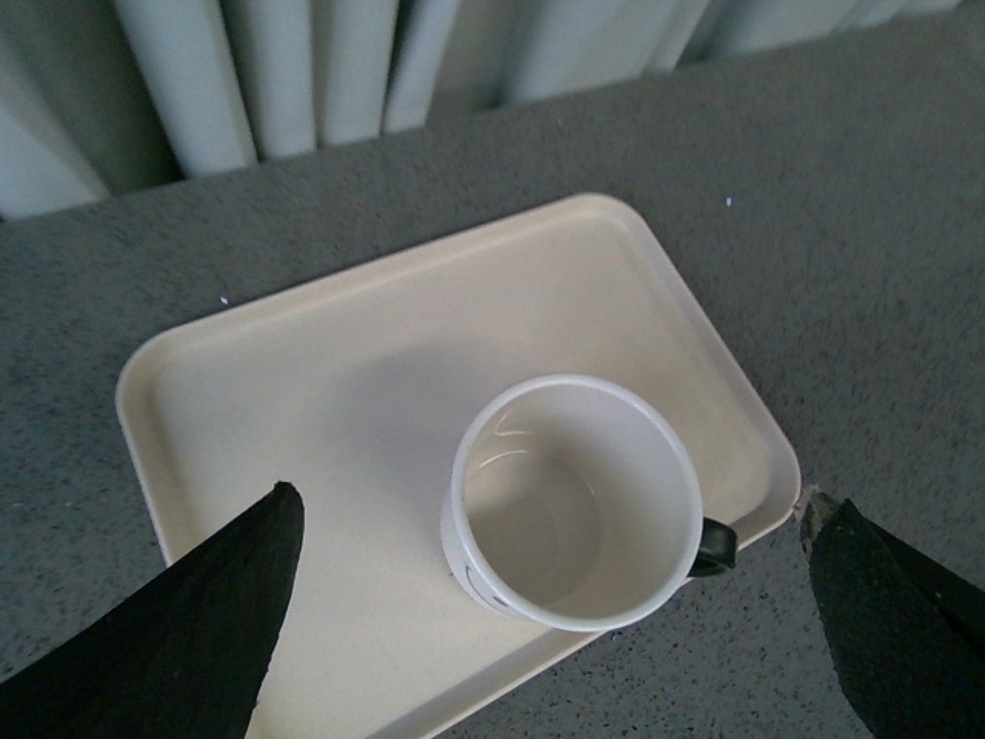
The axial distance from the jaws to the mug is fifteen centimetres.
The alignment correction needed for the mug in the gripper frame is three centimetres to the right and fourteen centimetres down.
